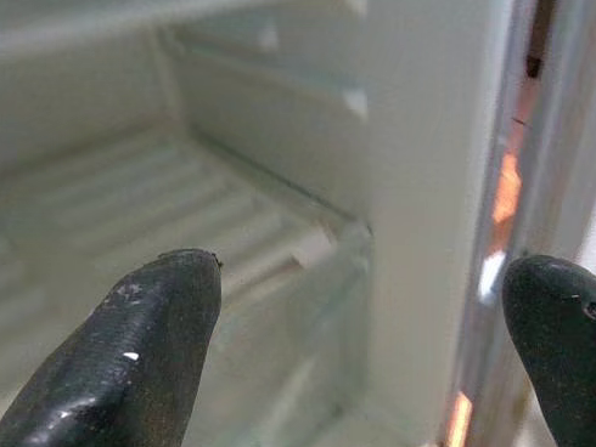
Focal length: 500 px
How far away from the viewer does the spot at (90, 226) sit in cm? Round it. 37 cm
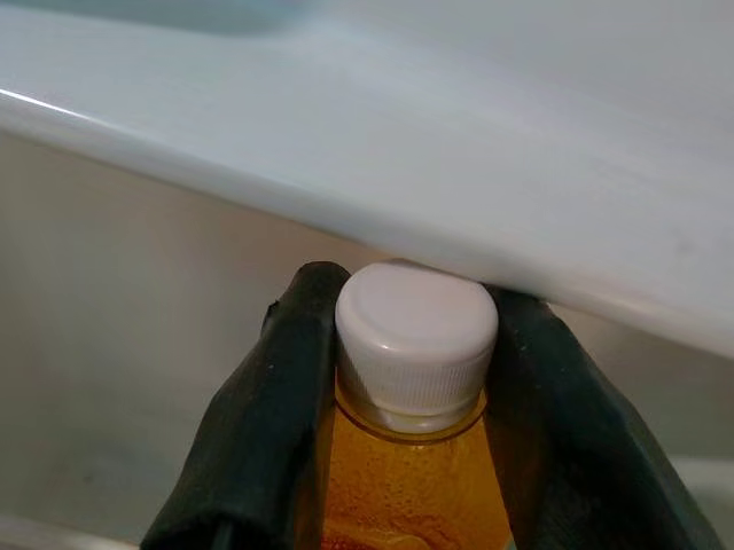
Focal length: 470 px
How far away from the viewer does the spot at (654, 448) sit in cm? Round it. 6 cm
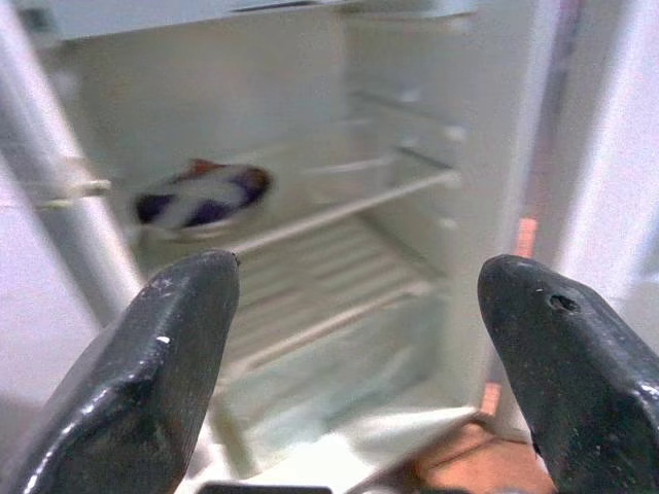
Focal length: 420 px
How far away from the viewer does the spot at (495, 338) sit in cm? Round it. 10 cm
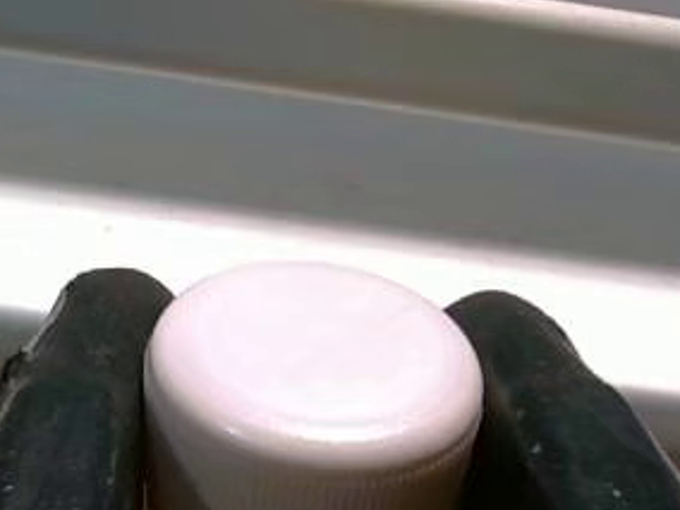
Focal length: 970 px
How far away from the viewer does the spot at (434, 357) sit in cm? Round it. 8 cm
